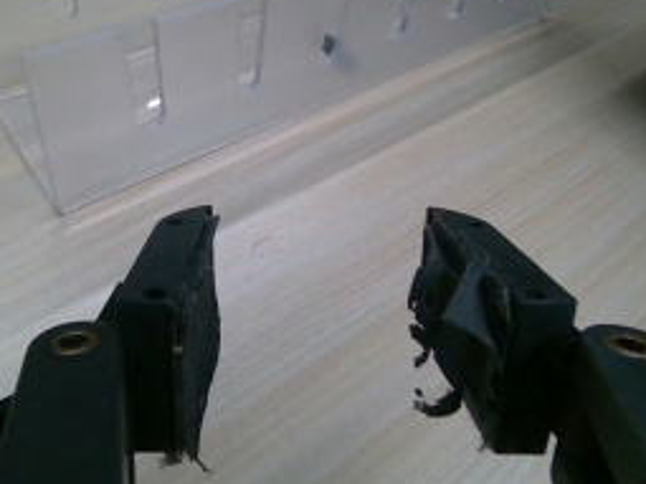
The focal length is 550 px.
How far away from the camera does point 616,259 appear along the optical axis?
23.6 cm

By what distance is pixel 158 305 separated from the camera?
73mm

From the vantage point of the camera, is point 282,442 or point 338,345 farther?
point 338,345

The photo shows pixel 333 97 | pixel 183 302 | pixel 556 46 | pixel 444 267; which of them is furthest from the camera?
pixel 556 46

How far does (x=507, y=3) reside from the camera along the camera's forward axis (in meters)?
0.284

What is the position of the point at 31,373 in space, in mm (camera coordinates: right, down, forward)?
(-35, 16, 63)

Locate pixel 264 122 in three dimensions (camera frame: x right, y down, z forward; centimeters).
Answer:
(-2.4, -4.8, 22.0)

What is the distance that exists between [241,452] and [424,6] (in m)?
0.190

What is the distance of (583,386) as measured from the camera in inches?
2.84

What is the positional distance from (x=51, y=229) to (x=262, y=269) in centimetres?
7.4

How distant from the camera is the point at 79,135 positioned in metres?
0.159

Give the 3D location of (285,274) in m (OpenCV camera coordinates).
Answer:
(-0.014, 0.012, 0.194)

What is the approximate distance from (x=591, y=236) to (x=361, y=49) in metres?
0.124

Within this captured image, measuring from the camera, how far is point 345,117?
24.8cm

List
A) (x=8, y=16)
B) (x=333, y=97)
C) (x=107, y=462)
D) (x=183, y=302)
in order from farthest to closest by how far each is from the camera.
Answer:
(x=333, y=97)
(x=8, y=16)
(x=183, y=302)
(x=107, y=462)

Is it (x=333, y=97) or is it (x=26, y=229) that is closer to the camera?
(x=26, y=229)

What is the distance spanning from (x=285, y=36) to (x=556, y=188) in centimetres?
14.1

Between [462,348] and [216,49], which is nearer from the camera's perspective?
[462,348]

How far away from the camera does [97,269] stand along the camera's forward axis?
17.8cm

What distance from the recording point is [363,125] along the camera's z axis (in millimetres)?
248

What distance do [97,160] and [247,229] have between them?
5.8 centimetres

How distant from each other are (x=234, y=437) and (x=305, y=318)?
0.046 meters

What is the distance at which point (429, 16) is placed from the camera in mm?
243
